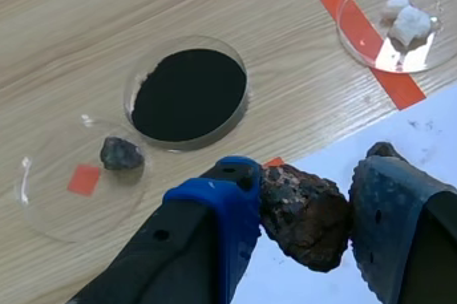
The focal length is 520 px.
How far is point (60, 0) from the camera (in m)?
0.444
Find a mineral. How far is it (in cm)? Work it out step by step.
Location: (304, 219)
Edges: (286, 254), (316, 175)
Size in pixels = sqrt((316 - 286)**2 + (254 - 175)**2) = 85 px
Physical size ~ 2.4 cm
Distance = focal length * physical size / size in pixels = 520 * 2.4 / 85 = 14.7 cm
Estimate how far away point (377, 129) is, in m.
0.337
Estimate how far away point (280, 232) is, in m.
0.148
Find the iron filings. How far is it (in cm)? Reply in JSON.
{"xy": [187, 94], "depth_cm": 37.1}
